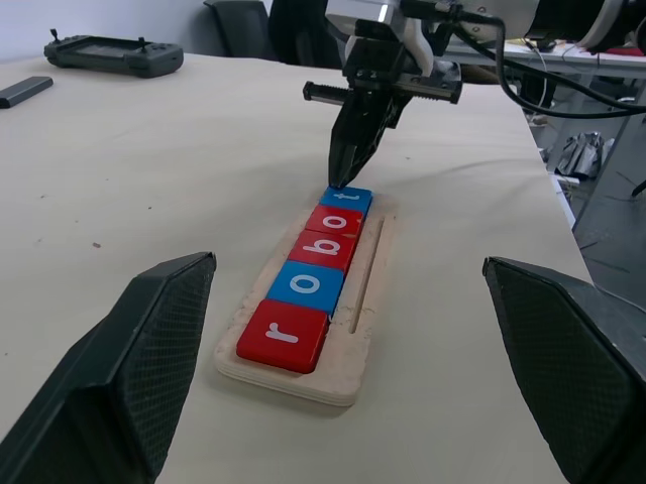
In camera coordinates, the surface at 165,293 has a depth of 7 centimetres.
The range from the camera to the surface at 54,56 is 59 centimetres.
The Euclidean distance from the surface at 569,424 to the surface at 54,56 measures 75 centimetres.
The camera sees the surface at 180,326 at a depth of 8 centimetres.
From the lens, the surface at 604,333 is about 6 centimetres away.
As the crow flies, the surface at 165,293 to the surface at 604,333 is 7 centimetres.
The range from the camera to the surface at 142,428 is 6 centimetres.
